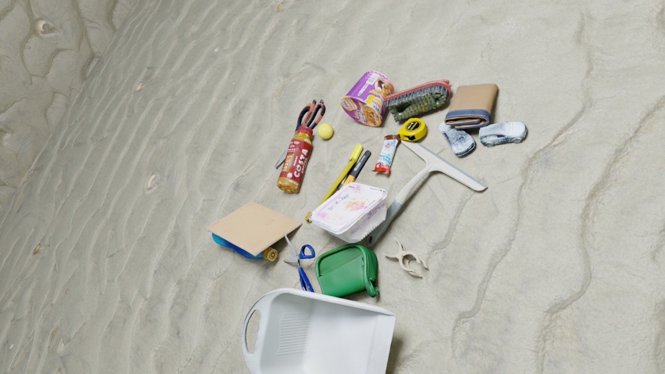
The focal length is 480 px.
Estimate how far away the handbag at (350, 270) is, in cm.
98.8
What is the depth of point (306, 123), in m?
1.302
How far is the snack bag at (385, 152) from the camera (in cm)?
108.5
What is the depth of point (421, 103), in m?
1.049
